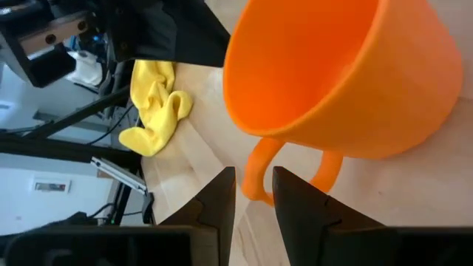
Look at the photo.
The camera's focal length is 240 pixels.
Q: Work out how far left or right the orange mug at <357, 102> is from the claw.
A: Right by 0.030 metres.
Q: Move the jaws to point at the handle at <268, 147>: how far each way?
A: Right by 0.007 metres / up by 0.006 metres.
Q: In this picture, how far from the camera is the yellow cloth at <163, 106>?
A: About 0.450 metres.
Q: Exercise: find the lateral displacement from the fingertips to the yellow cloth at <163, 106>.
A: Left by 0.144 metres.
Q: Is the handle at <268, 147> beyond where the jaws end up after a 0.03 metres advance along their pointing direction? Reply YES or NO.
A: NO.
